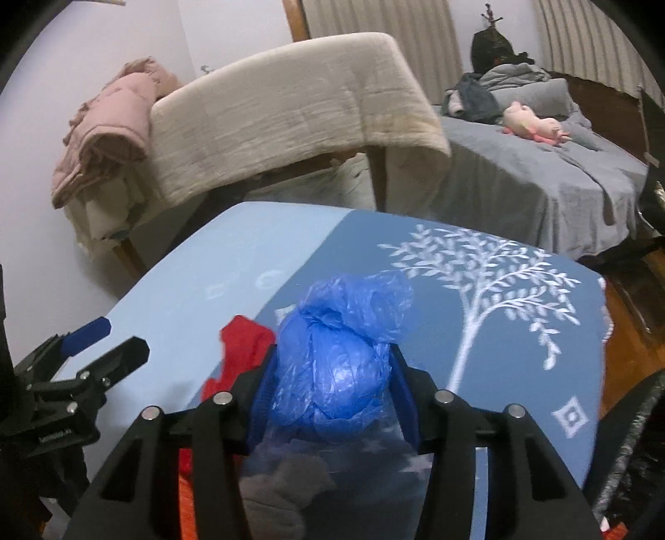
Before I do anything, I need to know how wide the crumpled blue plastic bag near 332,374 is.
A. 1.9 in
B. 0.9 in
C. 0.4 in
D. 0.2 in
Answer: A. 1.9 in
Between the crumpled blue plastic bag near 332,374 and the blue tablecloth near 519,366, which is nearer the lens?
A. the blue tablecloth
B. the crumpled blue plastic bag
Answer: B. the crumpled blue plastic bag
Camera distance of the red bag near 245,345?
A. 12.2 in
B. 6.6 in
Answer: B. 6.6 in
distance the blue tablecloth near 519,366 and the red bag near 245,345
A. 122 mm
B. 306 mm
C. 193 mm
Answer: C. 193 mm
